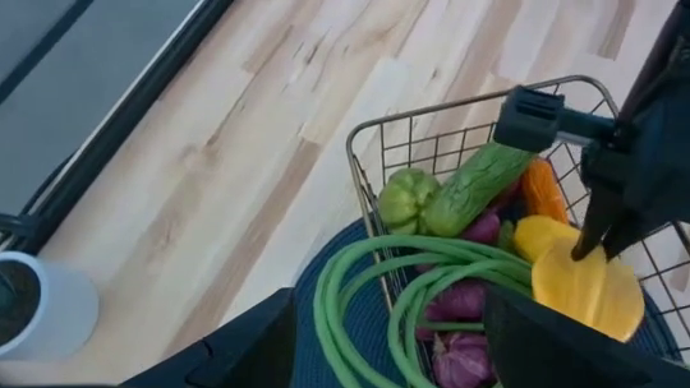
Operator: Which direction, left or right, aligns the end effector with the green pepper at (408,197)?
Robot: right
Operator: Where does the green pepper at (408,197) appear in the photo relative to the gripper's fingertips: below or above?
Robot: above
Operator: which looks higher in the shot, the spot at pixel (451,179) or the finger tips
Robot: the spot at pixel (451,179)
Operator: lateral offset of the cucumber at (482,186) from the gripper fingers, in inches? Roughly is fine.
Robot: right: 4
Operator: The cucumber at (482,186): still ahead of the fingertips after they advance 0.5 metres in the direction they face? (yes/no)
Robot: no
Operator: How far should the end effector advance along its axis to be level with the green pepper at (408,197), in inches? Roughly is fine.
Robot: 9
